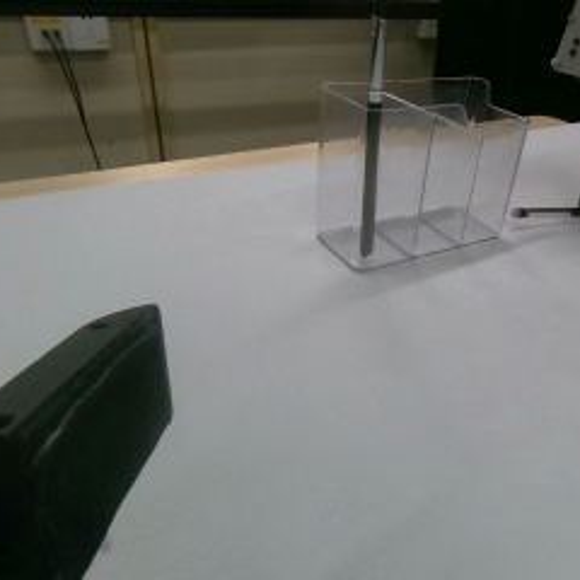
Give me the width of the organizer near (453, 138), please.
1. 279 millimetres
2. 60 millimetres
3. 28 millimetres
4. 129 millimetres
Answer:
4
Depth estimate for the organizer near (453, 138), please.
1. 308 millimetres
2. 537 millimetres
Answer:
1
